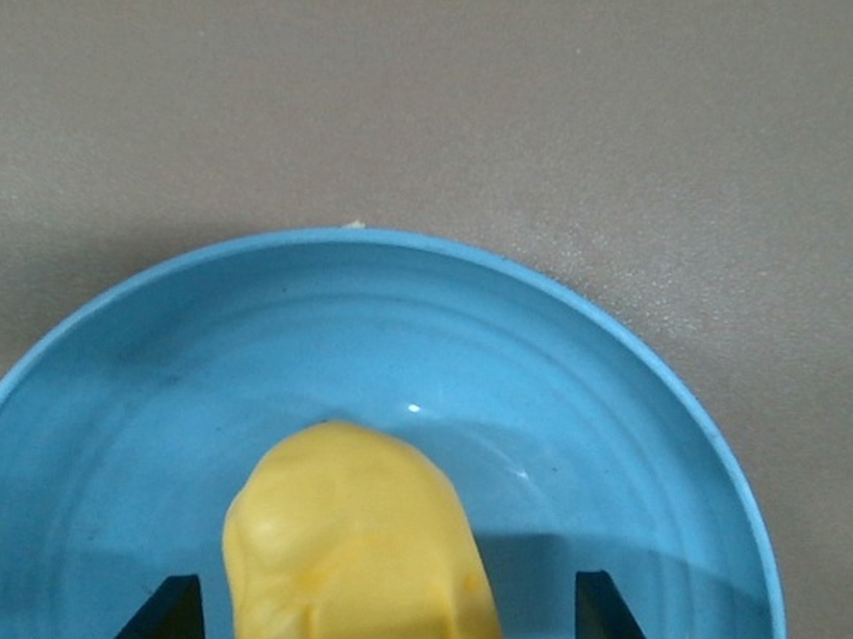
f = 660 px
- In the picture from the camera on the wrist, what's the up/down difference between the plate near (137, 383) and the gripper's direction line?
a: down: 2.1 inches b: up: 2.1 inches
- b: up: 2.1 inches
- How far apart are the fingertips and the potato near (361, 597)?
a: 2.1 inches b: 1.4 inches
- a: 2.1 inches
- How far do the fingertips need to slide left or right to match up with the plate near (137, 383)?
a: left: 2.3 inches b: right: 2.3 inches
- a: left: 2.3 inches
